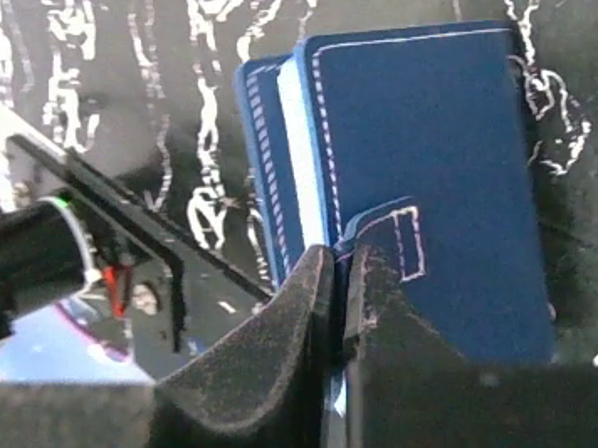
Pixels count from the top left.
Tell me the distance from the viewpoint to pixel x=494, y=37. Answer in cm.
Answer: 19.3
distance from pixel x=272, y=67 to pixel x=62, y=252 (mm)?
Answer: 301
